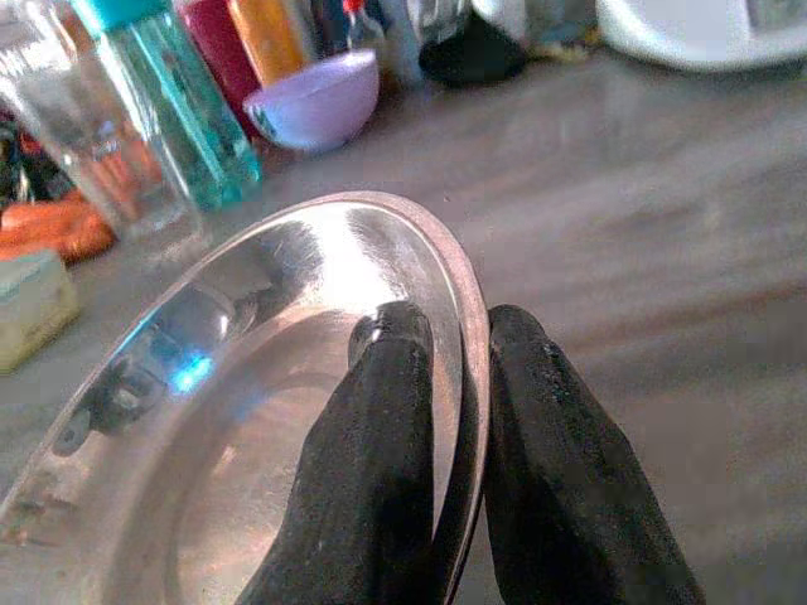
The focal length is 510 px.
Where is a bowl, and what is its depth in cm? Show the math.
Location: (315, 110)
Edge pixels: (264, 135), (378, 80)
Size in pixels = √((378 − 264)² + (135 − 80)²) = 127 px
True size ≈ 11.3 cm
Distance from the camera = focal length × true size / size in pixels = 510 × 11.3 / 127 = 45.4 cm
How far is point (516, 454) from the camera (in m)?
0.065
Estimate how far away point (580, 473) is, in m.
0.060
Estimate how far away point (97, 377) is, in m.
0.174
